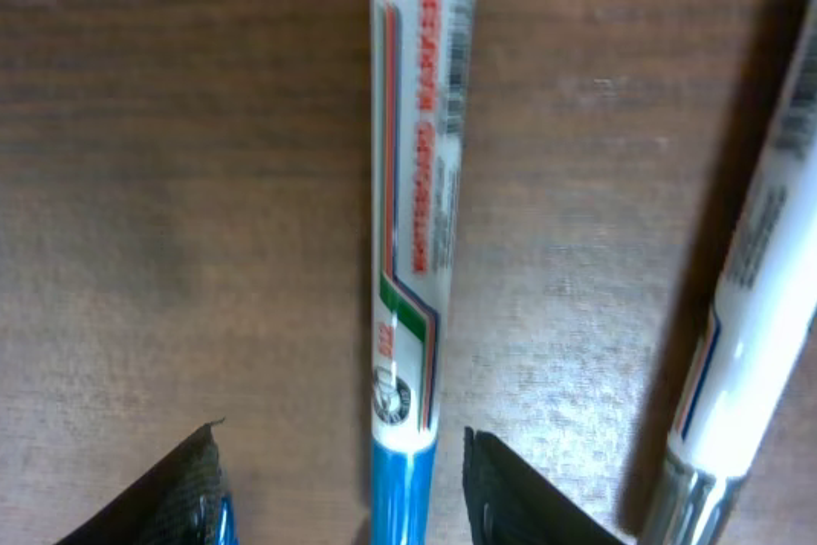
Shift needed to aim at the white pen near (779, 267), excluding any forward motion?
right by 3.0 inches, up by 1.4 inches

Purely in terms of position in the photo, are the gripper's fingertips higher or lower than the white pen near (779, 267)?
lower

